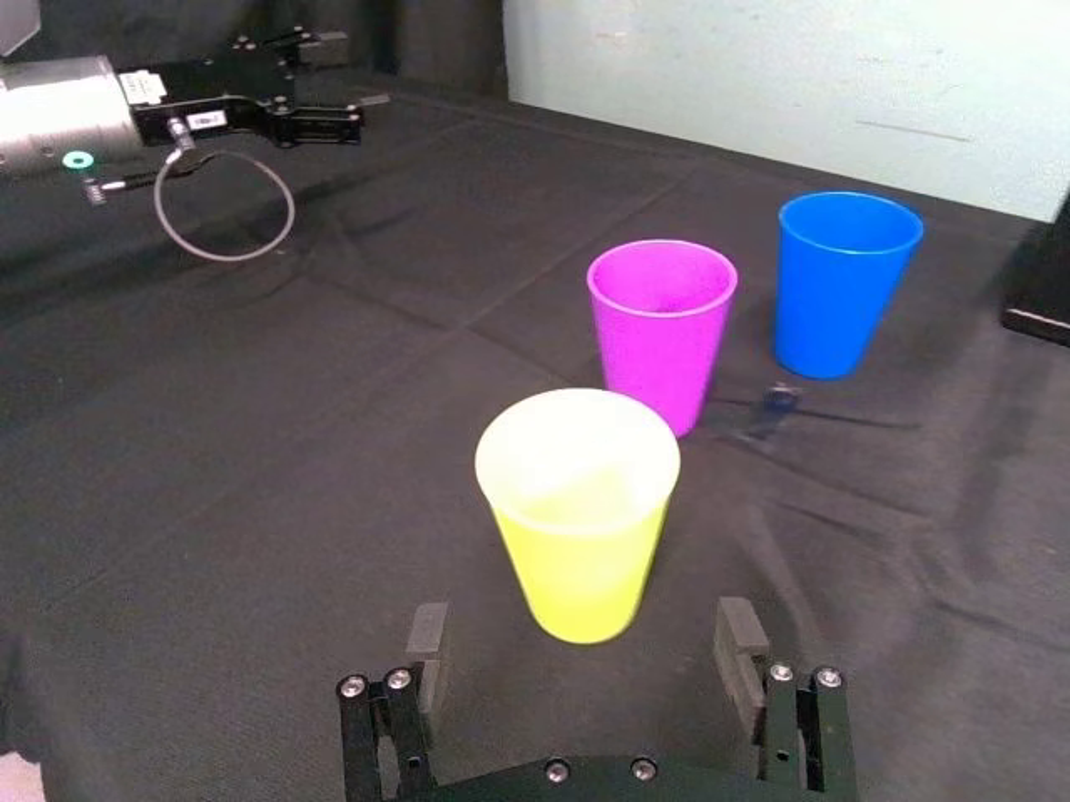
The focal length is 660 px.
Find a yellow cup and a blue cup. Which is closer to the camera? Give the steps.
Yellow cup: at (577, 466), depth ≈ 23.4 cm
Blue cup: at (841, 301), depth ≈ 31.3 cm
Depths: 23.4 < 31.3
Answer: yellow cup
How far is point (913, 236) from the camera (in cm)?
30.3
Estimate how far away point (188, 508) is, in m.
0.314
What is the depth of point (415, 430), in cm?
34.4
